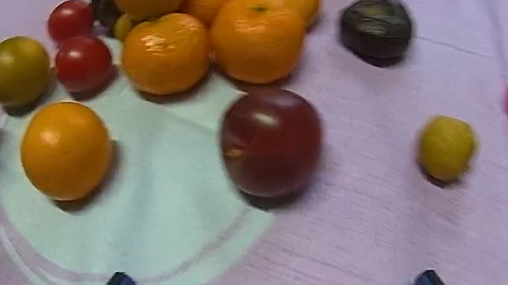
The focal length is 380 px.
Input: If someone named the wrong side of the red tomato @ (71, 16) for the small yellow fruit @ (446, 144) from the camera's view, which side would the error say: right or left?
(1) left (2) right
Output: (1)
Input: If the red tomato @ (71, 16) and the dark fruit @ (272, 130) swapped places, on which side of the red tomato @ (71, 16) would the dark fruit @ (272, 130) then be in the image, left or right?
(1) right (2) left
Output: (2)
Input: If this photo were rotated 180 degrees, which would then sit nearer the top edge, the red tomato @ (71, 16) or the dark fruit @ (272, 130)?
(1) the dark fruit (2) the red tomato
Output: (1)
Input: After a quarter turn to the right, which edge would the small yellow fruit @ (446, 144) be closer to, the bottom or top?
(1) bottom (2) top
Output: (1)
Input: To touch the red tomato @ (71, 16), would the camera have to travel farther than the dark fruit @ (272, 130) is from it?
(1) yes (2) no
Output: (1)
